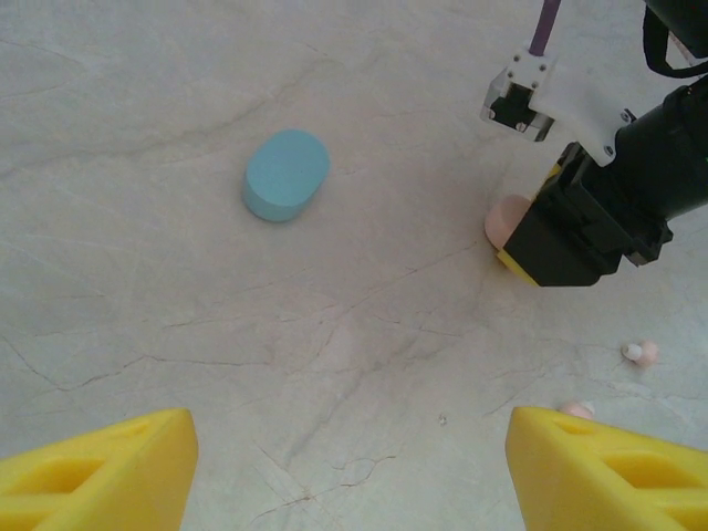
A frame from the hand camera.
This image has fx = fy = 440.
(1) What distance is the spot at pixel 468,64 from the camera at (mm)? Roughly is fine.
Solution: 405mm.
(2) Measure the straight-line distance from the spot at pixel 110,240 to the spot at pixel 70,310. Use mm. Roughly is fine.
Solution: 40mm.
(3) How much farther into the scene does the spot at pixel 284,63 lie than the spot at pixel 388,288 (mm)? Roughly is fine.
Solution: 46mm.
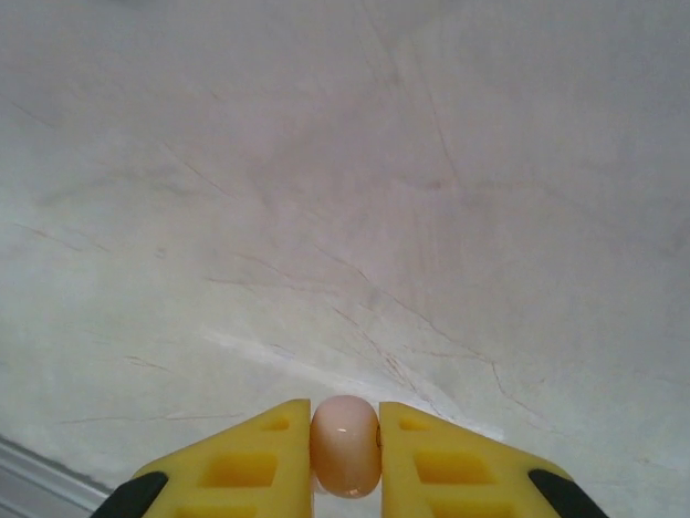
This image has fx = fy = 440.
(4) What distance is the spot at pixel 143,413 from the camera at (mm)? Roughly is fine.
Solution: 265mm.
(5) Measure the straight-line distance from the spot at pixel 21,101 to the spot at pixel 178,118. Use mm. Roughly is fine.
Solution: 114mm.
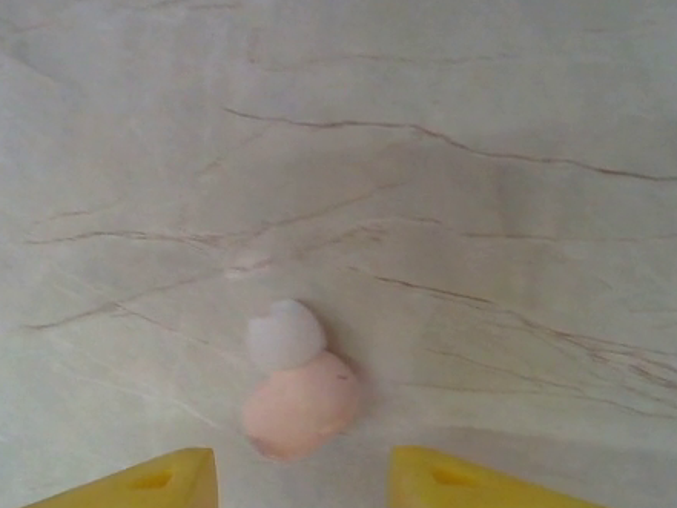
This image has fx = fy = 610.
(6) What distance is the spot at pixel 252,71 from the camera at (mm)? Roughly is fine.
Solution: 83mm.
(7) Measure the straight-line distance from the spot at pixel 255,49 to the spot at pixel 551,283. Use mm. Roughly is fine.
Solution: 52mm.
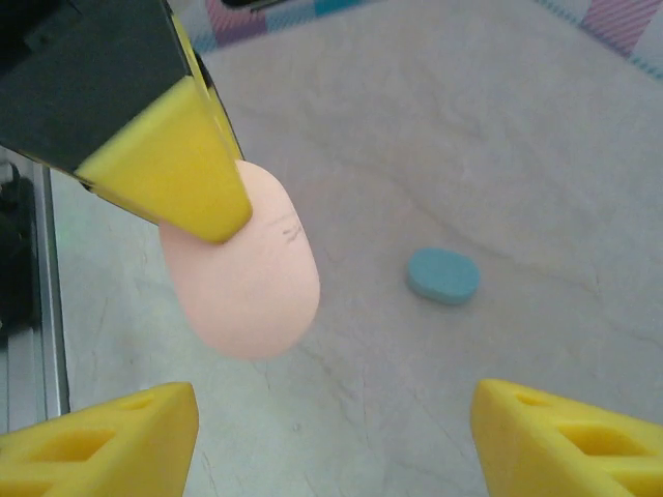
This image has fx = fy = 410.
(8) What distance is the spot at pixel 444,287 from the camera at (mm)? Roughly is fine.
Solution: 333mm.
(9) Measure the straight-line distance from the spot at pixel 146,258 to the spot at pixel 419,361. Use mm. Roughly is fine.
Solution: 274mm.
